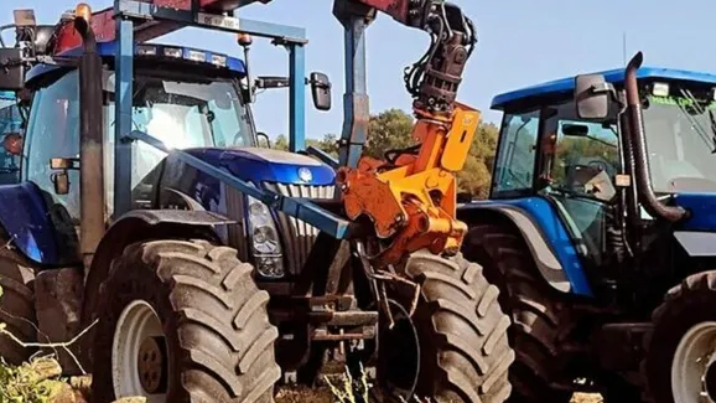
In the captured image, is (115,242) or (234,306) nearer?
(234,306)

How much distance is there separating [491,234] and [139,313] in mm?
2397

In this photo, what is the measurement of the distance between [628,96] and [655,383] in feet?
5.37

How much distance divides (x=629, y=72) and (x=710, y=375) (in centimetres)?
178

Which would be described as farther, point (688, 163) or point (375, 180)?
point (688, 163)

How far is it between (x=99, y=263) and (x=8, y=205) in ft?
4.60

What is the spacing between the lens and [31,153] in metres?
7.16

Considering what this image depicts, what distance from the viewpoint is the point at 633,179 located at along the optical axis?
641cm

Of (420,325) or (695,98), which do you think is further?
(695,98)

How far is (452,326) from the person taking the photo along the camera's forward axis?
5385 millimetres

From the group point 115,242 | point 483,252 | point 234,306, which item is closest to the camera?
point 234,306

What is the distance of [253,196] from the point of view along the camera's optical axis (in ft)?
18.8

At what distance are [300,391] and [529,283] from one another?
1.49m

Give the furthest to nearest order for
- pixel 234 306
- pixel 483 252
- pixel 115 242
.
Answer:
pixel 483 252 > pixel 115 242 > pixel 234 306

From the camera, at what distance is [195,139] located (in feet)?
22.1

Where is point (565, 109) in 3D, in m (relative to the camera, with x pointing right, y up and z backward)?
(1.27, 0.56, -7.08)

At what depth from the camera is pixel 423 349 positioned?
5465 millimetres

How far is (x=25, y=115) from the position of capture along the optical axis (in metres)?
7.56

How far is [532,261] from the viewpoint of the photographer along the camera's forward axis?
658 centimetres

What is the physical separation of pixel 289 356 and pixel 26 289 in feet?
5.81

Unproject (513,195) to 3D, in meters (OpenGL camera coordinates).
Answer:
(1.00, 0.04, -7.40)

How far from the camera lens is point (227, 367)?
4.70 metres

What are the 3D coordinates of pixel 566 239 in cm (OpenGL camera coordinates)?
(122, -23, -673)
